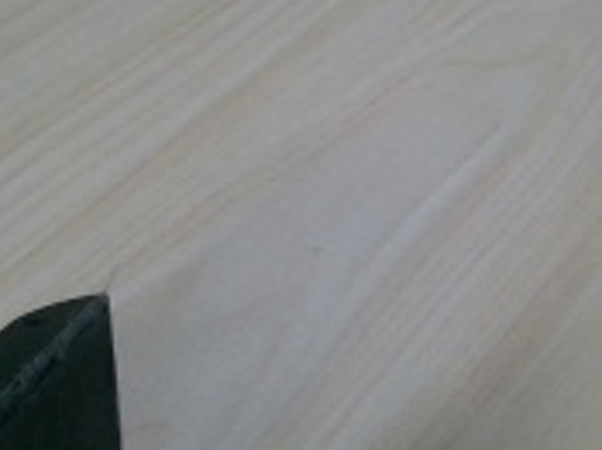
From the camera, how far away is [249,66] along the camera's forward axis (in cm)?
20.7

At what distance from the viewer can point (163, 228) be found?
0.591 feet

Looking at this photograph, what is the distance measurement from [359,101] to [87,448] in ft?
0.44

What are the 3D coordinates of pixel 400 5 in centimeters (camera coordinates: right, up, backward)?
(2.9, 6.3, -21.8)

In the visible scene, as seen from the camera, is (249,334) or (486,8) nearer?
(249,334)

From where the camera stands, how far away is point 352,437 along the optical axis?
15.2cm

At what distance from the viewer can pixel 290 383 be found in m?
0.16

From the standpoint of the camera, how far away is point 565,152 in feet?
0.62

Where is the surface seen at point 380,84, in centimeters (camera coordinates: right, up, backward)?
(2.1, 3.7, -20.2)

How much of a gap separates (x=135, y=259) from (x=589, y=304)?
4.13 inches

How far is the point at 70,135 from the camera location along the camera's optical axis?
0.642 ft

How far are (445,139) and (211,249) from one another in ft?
0.22

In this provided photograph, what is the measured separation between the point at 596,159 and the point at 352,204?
0.209 ft

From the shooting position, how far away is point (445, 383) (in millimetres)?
157

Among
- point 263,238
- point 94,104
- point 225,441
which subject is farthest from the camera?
point 94,104

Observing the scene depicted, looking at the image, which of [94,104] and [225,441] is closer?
[225,441]

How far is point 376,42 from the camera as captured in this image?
21.1 cm

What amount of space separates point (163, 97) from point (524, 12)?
10.5 cm

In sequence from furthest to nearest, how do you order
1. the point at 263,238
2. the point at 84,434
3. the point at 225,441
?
the point at 263,238
the point at 225,441
the point at 84,434

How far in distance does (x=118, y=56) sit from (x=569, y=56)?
0.404ft

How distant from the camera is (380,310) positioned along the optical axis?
0.17 meters

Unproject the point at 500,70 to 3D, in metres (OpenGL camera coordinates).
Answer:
(0.054, 0.042, -0.204)

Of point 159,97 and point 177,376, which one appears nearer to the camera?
point 177,376
